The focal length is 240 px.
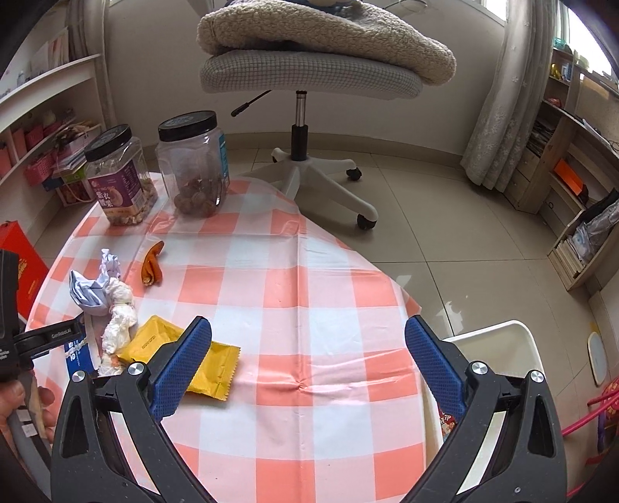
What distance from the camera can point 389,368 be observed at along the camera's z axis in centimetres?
22.2

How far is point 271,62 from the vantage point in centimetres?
28.8

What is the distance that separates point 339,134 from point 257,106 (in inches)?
17.27

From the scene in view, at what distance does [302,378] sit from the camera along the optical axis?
0.698 feet

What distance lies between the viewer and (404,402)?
0.196 metres

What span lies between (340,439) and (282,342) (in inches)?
4.69

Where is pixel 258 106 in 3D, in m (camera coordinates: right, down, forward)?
(-0.247, -0.711, 0.984)

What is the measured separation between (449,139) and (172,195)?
4.607 ft

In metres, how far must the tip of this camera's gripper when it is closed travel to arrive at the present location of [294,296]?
0.149

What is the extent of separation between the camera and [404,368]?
0.730 ft

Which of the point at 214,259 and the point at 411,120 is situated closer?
the point at 214,259

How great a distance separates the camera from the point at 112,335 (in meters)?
0.182

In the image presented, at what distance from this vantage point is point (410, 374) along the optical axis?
0.217 meters

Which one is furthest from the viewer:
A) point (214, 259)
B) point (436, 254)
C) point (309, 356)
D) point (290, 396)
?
point (436, 254)

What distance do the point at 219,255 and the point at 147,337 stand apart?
14.8 cm

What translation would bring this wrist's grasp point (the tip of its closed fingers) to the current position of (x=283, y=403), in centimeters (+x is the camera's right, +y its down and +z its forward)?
(-2.6, 10.7, 6.5)

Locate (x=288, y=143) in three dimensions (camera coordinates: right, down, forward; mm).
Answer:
(-109, -565, 1142)

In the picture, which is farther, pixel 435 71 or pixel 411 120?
pixel 411 120

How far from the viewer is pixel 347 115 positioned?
1043 millimetres

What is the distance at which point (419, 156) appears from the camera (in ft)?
3.872

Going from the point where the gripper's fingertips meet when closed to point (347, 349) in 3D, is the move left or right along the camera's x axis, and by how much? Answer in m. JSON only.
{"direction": "right", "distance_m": 0.039}

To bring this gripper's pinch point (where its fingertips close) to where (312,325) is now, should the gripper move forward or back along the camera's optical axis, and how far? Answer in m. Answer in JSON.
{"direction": "forward", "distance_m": 0.124}

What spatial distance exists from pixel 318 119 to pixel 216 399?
1.198 metres

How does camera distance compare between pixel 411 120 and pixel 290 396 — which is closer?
pixel 290 396

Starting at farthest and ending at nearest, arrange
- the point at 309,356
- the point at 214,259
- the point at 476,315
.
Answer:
1. the point at 476,315
2. the point at 214,259
3. the point at 309,356

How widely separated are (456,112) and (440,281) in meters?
1.023

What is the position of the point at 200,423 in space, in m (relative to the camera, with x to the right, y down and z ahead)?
(-0.105, 0.166, 0.170)
